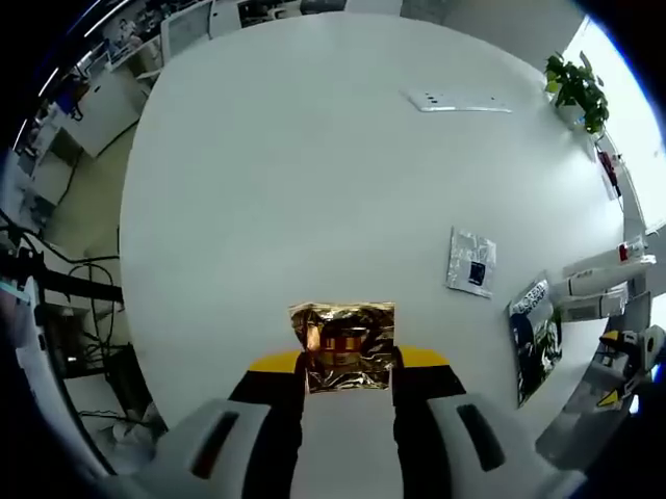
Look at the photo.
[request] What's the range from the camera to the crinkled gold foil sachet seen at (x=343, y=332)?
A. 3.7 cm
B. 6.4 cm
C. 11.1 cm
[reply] C
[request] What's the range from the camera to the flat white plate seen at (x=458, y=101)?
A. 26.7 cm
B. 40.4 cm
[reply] A
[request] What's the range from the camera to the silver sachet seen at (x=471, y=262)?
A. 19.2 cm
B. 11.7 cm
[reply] A
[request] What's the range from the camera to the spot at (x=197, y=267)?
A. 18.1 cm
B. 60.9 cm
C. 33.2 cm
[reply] A
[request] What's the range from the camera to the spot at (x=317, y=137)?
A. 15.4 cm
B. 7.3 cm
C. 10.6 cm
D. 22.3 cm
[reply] D
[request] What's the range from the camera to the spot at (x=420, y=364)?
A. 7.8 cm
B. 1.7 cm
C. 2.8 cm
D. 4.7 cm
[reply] A
